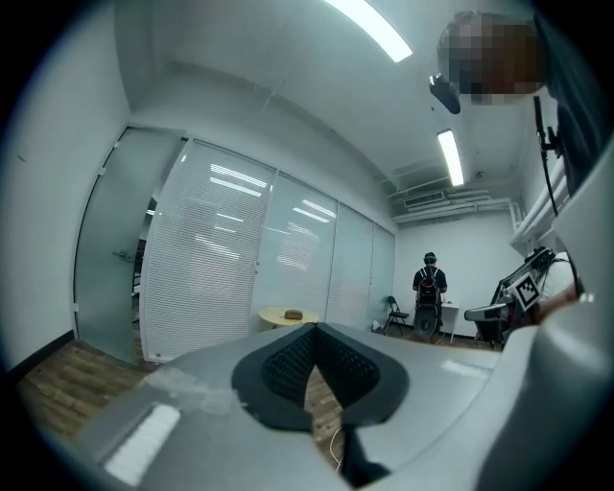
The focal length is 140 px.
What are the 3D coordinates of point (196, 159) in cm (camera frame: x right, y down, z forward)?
(-133.3, -102.8, 124.9)

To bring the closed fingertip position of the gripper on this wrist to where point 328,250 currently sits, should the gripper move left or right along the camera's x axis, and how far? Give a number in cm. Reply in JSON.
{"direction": "right", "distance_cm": 25.7}

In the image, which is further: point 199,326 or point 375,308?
point 375,308

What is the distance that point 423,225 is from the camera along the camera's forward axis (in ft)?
10.590

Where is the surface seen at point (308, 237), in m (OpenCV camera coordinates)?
(-0.053, -0.167, 2.109)

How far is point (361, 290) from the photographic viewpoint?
9.083ft

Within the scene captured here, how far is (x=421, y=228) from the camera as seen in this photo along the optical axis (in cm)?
325.9

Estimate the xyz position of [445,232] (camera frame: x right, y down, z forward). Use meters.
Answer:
(3.210, -0.392, 2.751)

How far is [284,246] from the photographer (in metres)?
1.878

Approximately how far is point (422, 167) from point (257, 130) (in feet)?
10.306

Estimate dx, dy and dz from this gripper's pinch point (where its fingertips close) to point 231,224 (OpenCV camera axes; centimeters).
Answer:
(-91.6, -32.4, 139.6)

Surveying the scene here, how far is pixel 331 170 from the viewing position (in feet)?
7.874

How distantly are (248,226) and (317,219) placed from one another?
3.395ft

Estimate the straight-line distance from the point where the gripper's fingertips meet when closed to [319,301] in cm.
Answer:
221.0

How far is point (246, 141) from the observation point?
1552 mm

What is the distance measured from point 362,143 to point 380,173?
3.351 ft

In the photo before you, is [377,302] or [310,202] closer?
[310,202]

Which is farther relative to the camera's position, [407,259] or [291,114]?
[407,259]

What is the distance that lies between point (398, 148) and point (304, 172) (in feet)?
5.980

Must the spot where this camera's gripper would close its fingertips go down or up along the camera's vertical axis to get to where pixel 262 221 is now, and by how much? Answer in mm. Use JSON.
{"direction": "up", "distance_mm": 396}

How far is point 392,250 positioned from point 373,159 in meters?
2.371

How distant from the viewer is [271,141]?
5.762 feet

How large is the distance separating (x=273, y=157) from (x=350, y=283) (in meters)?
2.413

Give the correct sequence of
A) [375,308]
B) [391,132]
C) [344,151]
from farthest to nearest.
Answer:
[375,308]
[344,151]
[391,132]

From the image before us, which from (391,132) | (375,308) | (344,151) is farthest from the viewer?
(375,308)

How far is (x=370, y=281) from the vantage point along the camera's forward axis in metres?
2.975

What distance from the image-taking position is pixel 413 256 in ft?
10.881
